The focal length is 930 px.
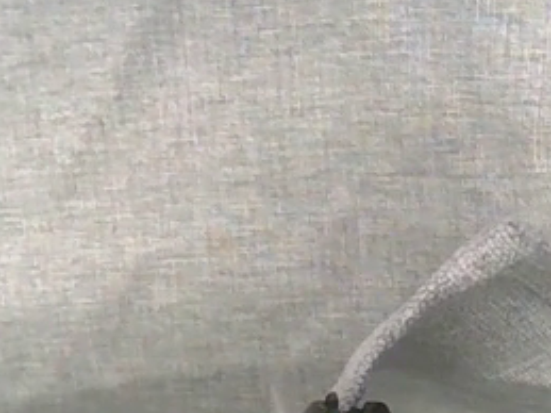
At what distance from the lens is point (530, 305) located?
0.264 metres

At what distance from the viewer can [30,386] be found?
1.057ft

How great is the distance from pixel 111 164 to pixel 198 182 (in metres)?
0.029

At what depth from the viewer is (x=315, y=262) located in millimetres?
294

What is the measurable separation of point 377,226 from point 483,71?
5.7cm

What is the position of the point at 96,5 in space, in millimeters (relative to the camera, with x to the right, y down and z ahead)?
(-53, -60, 299)

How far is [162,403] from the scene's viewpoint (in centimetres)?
31.3

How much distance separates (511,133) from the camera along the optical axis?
0.898 feet

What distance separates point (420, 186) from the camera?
28.2cm

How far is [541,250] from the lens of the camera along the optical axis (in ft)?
0.870

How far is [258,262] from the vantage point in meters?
0.298

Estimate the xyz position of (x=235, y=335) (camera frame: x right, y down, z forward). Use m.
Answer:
(-0.013, 0.042, 0.302)

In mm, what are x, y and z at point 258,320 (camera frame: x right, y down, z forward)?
(-5, 37, 300)

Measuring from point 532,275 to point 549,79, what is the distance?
58 mm

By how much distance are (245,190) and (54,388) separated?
9.7cm

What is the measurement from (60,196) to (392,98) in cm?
11.2

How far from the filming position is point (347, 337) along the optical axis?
0.295 m
